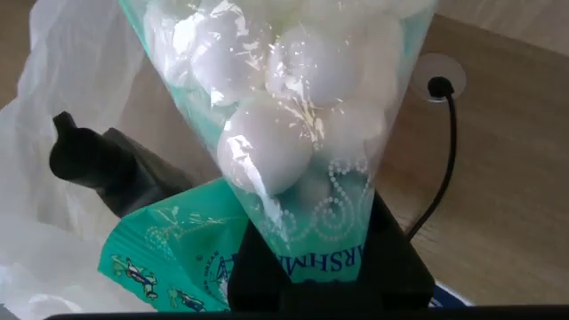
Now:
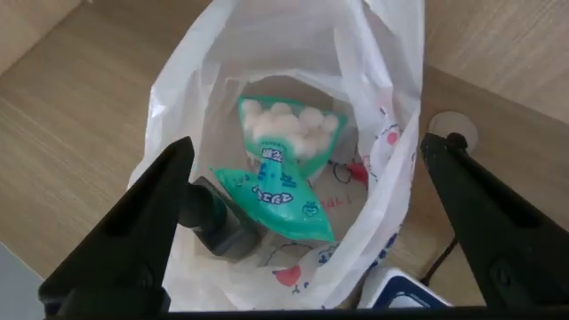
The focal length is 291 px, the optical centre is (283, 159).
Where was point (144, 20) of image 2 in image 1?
out of view
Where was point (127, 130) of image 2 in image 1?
hidden
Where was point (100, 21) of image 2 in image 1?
out of view
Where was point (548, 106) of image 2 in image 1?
[551, 34]
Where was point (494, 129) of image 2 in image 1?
[486, 70]
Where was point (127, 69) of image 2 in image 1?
hidden
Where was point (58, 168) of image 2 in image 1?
out of view
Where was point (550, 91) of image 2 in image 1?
[552, 12]
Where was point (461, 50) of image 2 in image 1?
out of view
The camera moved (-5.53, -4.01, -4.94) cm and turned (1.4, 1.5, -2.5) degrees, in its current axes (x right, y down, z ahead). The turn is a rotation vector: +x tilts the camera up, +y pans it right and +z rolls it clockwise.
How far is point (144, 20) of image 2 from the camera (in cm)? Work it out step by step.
In image 1: out of view, so can't triangulate
Depth ≈ 45.5 cm
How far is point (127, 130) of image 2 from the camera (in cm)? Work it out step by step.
In image 1: hidden, so can't triangulate
Depth ≈ 38.4 cm
